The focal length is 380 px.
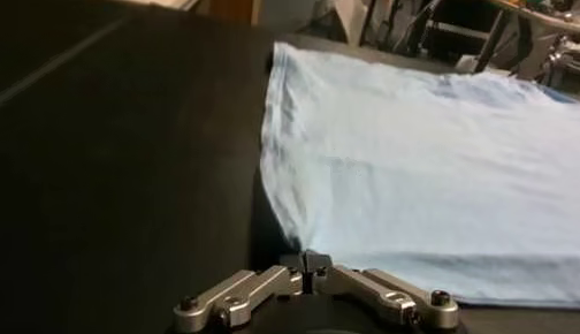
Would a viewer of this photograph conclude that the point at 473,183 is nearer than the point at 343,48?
Yes

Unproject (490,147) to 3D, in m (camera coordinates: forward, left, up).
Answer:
(0.431, -0.229, 0.022)

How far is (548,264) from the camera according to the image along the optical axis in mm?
283

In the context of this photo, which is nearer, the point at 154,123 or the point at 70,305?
the point at 70,305

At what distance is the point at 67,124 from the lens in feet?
1.01

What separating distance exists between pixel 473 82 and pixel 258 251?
506 millimetres

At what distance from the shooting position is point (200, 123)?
0.35 m

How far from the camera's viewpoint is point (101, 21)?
51.4cm

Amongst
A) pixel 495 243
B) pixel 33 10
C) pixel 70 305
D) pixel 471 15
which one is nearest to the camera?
pixel 70 305

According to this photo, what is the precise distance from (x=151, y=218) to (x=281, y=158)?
121mm

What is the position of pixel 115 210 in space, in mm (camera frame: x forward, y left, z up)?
(243, 113, -28)

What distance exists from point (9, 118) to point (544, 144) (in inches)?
22.44

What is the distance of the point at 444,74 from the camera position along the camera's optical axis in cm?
62.8

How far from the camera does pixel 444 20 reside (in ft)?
12.47

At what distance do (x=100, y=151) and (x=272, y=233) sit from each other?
0.487 ft

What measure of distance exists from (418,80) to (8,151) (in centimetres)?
50.2

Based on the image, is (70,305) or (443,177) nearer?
(70,305)

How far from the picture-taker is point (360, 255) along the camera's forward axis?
270 mm

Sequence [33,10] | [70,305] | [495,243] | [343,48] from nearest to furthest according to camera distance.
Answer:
1. [70,305]
2. [495,243]
3. [33,10]
4. [343,48]

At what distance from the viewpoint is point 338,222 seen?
278 millimetres

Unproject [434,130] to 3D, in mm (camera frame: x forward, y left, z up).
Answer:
(439, -167, 42)

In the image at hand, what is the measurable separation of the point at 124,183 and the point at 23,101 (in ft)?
0.47

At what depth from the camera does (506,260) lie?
10.93 inches
